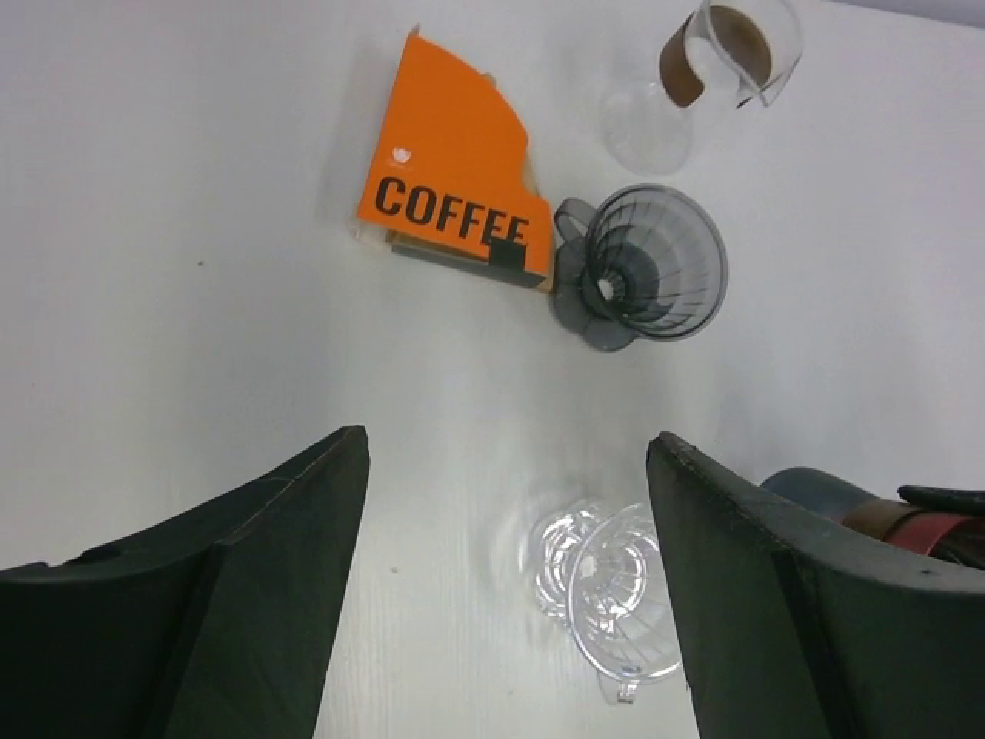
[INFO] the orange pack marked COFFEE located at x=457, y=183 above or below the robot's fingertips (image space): above
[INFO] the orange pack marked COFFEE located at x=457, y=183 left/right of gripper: left
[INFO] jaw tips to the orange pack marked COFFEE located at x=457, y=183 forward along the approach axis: 25.8 centimetres
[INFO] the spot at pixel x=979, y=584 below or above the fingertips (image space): below
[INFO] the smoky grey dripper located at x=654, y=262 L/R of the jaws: right
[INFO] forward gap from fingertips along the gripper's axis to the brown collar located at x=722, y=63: 31.9 centimetres
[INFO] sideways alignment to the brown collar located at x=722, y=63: 13.9 centimetres right
